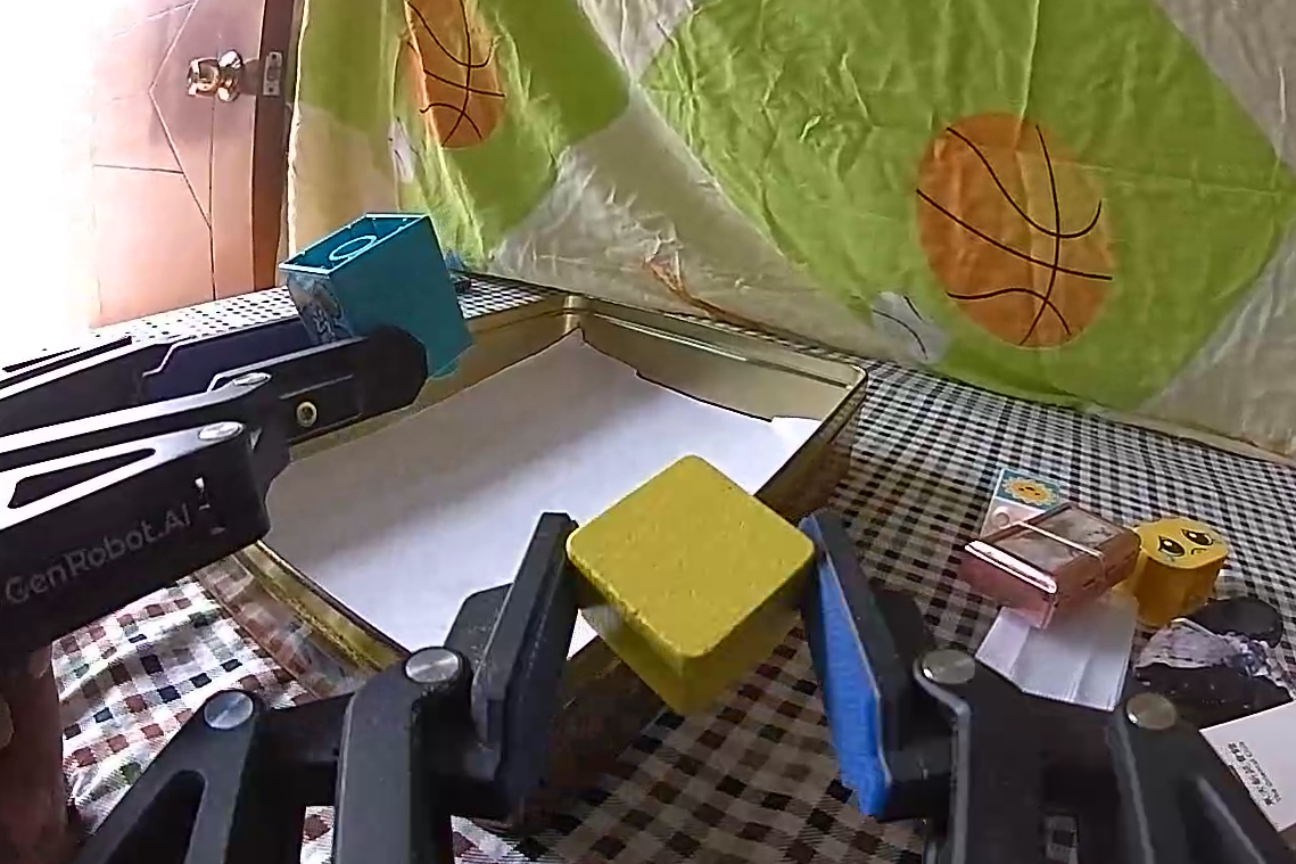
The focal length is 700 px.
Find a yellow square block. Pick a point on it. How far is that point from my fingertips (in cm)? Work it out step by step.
Where the fingertips would meet: at (690, 544), depth ≈ 12.9 cm
Yellow square block: at (698, 572), depth ≈ 10.0 cm
Forward = object depth - fingertip depth = 10.0 - 12.9 = -2.9 cm
Right of the fingertips ≈ 0.1 cm
Down from the fingertips ≈ -0.4 cm
Distance = sqrt(forward^2 + right^2 + down^2) = sqrt((-2.9)^2 + 0.1^2 + (-0.4)^2) = 2.9 cm
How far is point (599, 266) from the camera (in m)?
0.616
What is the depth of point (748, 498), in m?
0.110
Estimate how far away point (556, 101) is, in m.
0.582
